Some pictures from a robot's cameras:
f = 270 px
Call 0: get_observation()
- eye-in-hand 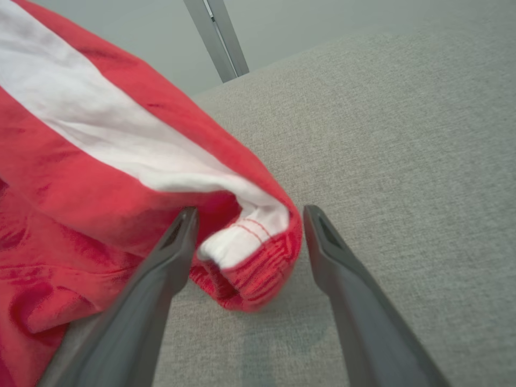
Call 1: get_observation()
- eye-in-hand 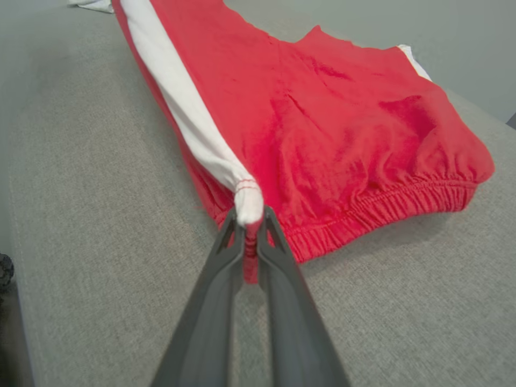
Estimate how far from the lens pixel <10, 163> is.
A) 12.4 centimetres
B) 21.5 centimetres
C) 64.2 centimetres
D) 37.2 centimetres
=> B
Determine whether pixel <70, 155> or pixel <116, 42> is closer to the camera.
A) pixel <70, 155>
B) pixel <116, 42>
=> A
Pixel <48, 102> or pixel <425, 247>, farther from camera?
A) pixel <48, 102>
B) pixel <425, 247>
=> A
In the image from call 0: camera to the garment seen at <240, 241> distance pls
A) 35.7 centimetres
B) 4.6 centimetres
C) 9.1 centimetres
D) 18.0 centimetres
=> C
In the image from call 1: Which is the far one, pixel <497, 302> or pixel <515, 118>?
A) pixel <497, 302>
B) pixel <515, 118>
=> B
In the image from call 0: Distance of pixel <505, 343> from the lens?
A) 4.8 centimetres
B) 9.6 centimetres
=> B
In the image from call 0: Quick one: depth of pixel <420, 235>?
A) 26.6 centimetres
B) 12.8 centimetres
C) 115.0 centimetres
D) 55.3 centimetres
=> B
